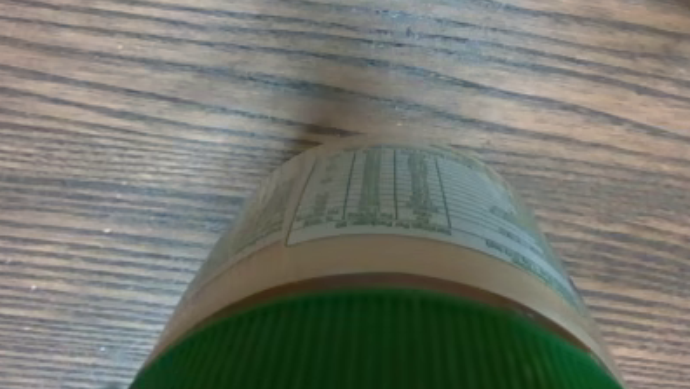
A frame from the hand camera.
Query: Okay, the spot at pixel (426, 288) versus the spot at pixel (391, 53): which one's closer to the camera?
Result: The spot at pixel (426, 288).
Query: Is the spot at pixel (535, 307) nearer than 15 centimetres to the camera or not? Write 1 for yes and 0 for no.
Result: 1
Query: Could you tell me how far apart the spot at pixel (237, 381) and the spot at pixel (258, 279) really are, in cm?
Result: ~2 centimetres.
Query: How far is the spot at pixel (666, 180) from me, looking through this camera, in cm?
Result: ~17 centimetres.
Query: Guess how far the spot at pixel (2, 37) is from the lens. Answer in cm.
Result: ~15 centimetres.
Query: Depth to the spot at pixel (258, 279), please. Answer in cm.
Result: ~8 centimetres.
